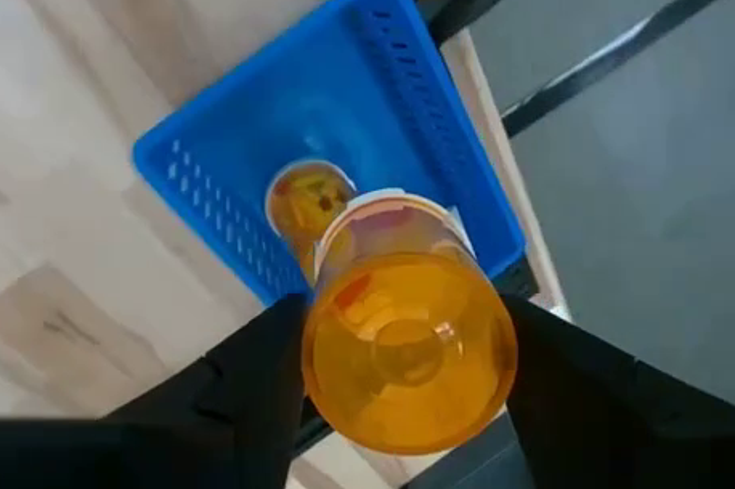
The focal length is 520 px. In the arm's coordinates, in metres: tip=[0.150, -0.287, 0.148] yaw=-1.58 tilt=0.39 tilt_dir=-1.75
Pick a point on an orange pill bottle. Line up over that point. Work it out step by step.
Orange pill bottle: pixel (408, 350)
Going straight down, the gripper lands at: (402, 314)
Error right in the picture ≈ -0.008 m
Error up in the picture ≈ 0.005 m (measured parallel to the ground, though from here the point appears below the landing spot)
Picture right, in the arm's axes = (cos(yaw), sin(yaw)) = (cos(-1.58), sin(-1.58)) = (-0.009, -1.000)
Picture up, in the arm's axes = (-sin(yaw), cos(yaw)) = (1.000, -0.009)
Move = error right × picture right + error up × picture up = -0.008 × (-0.009, -1.000) + 0.005 × (1.000, -0.009) = (0.005, 0.008) m
Goal = tip + move = (0.150, -0.287) + (0.005, 0.008) = (0.155, -0.279) m
Length of the move = √(0.005² + 0.008²) = 0.009 m
Lined up before the move (within 0.02 m)? 0.009 < 0.02, so yes
